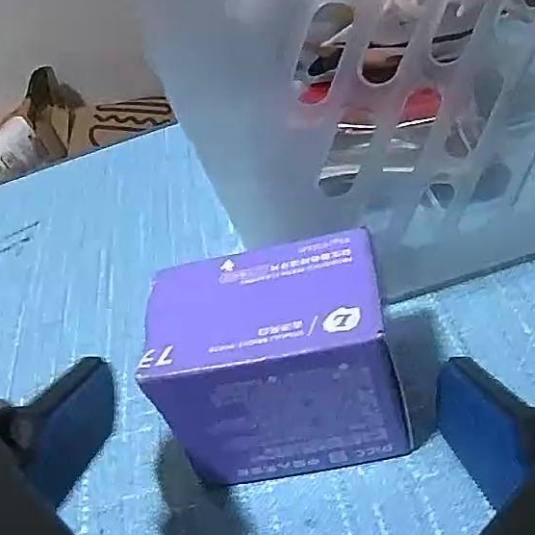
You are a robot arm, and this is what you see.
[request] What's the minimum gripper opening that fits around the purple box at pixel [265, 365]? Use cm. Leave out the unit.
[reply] 5.0
